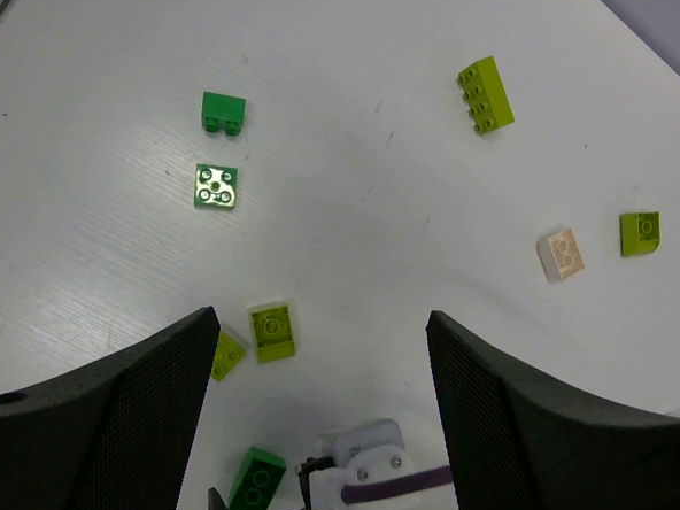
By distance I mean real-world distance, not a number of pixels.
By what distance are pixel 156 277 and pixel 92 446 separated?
11.91 inches

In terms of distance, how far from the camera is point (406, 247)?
16.51 inches

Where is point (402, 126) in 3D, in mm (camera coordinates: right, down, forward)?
(58, -118, 417)

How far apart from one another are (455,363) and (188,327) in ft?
0.24

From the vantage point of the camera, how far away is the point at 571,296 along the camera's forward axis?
1.559 feet

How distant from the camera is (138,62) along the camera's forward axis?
1.160ft

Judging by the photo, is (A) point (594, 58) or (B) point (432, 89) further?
(A) point (594, 58)

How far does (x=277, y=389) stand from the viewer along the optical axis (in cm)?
38.7

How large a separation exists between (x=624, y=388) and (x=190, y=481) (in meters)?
0.46

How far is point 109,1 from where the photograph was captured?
34.7 cm

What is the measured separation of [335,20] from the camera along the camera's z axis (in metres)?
0.40

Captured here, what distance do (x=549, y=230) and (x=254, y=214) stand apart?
30.2 cm

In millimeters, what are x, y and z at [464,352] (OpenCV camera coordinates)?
(30, 23, 108)

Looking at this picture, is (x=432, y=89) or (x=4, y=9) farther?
(x=432, y=89)

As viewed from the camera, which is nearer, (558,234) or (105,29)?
(105,29)

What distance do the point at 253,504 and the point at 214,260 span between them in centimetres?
20.4

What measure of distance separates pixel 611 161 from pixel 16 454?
1.839 feet

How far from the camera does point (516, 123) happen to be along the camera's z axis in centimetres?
45.1

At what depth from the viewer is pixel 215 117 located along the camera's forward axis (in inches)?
13.50

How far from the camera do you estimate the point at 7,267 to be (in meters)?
0.33

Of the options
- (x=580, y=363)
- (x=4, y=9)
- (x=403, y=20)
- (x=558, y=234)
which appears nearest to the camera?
(x=4, y=9)

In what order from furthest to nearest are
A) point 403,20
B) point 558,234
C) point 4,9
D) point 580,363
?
1. point 580,363
2. point 558,234
3. point 403,20
4. point 4,9

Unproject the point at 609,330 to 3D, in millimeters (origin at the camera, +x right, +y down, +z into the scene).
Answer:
(296, 83, 491)
